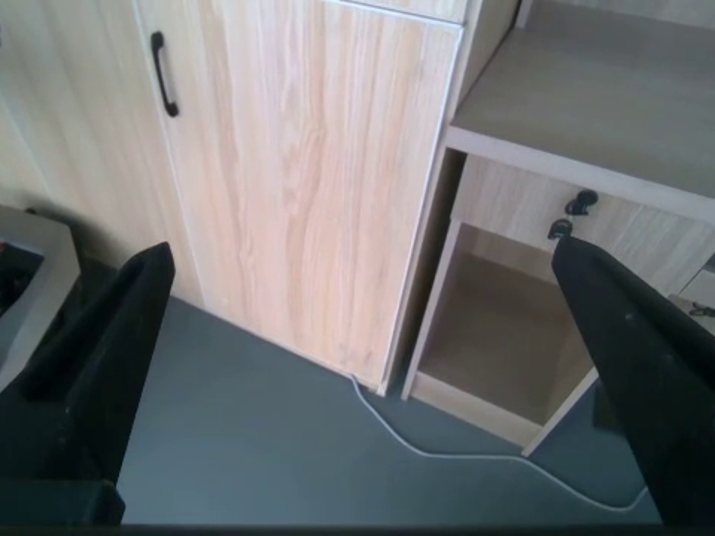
Operator: Estimate the camera's range to point x=316, y=425. I need it in cm.
Robot: 105.4 centimeters
Operator: How far is the cabinet seen at x=318, y=177 from point x=283, y=392? I need it in cm.
Robot: 56.7 centimeters
